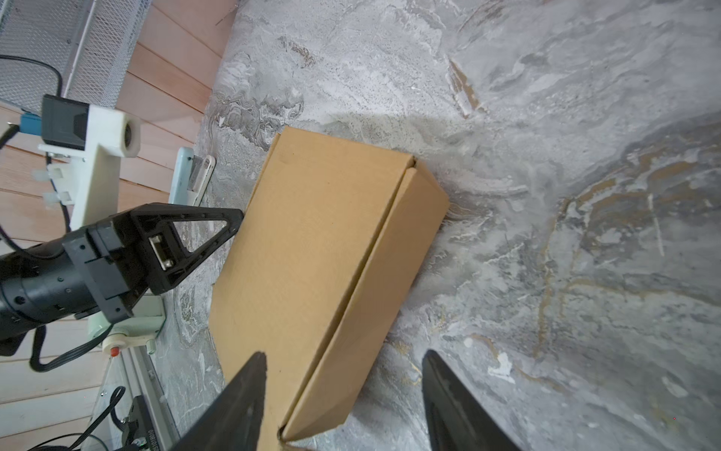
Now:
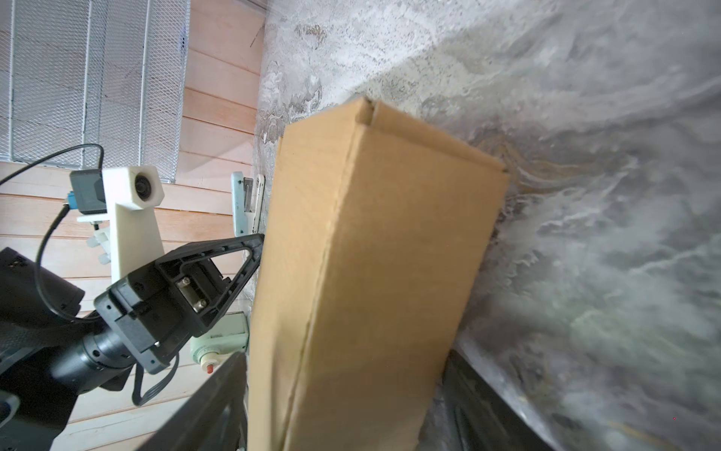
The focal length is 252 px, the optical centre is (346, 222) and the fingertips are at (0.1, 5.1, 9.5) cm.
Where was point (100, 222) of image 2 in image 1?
[58, 157]
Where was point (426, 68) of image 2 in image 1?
[397, 127]
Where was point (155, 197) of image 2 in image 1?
[133, 149]
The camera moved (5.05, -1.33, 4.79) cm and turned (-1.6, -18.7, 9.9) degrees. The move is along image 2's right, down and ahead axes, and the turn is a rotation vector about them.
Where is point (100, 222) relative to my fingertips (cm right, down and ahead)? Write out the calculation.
In image 1: (58, 157)
Lens distortion: small
Without the rotation = (58, 157) rotated by (1.6, 18.7, -9.9) degrees = (194, 199)
Shift in x = 194 - 100 = 94 px
Pixels from centre = 194 - 346 = -152 px
Depth = (focal length · move right - pixels from centre · move ahead) / shift = (252 · 5.05 - (-152) · 4.79) / 94 = (1272.6 - (-728.08)) / 94 = 2000.68 / 94 = 21.3 cm
Right of the camera = (x - centre x) · depth / focal length = (100 - 346) · 21.3 / 252 = -20.8 cm
Down from the camera = (y - centre y) · depth / focal length = (222 - 222) · 21.3 / 252 = 0.0 cm
From the fingertips = (right, down, depth) - fingertips = (-20.8, 0.0, 21.3) - (0.1, 5.1, 9.5) = (-20.9, -5.1, 11.8) cm
Between the fingers? no
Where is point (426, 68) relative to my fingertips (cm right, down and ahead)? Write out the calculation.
In image 1: (397, 127)
Lens distortion: small
Without the rotation = (397, 127) rotated by (1.6, 18.7, -9.9) degrees = (472, 91)
Shift in x = 472 - 426 = 46 px
Pixels from centre = 472 - 346 = 126 px
Depth = (focal length · move right - pixels from centre · move ahead) / shift = (252 · 5.05 - 126 · 4.79) / 46 = (1272.6 - 603.54) / 46 = 669.06 / 46 = 14.5 cm
Right of the camera ≈ 4.6 cm
Down from the camera ≈ -8.3 cm
From the fingertips = (right, down, depth) - fingertips = (4.6, -8.3, 14.5) - (0.1, 5.1, 9.5) = (4.5, -13.4, 5.0) cm
Between the fingers? no
